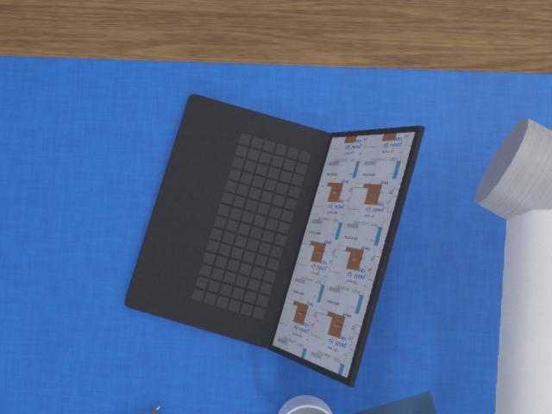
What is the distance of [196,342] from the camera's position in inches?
42.34

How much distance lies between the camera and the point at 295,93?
1119 mm

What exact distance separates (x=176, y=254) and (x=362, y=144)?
1.059ft

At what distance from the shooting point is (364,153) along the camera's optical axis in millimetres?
1006

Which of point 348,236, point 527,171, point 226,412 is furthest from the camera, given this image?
point 226,412

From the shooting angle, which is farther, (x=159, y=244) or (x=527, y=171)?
(x=159, y=244)

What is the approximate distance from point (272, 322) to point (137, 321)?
0.20 m

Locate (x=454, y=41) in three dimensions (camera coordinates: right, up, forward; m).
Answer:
(0.478, 0.444, 1.920)

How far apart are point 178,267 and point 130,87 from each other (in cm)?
29.3

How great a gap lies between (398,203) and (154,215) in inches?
15.05

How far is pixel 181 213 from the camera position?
1085mm

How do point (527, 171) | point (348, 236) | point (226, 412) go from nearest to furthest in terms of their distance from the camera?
point (527, 171), point (348, 236), point (226, 412)

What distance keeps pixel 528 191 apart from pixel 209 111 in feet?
1.74

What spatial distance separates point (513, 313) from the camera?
2.430ft

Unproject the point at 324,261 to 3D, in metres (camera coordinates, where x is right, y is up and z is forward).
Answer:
(0.069, -0.077, 1.007)

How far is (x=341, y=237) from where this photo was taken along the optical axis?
3.245 feet

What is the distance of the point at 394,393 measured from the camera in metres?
1.07

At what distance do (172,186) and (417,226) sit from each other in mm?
380

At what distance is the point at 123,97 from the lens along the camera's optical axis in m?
1.12

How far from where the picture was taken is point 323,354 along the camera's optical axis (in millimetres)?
943

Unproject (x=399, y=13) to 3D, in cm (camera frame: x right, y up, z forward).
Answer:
(33.4, 52.2, 192.8)

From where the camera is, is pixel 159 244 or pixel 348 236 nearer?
pixel 348 236
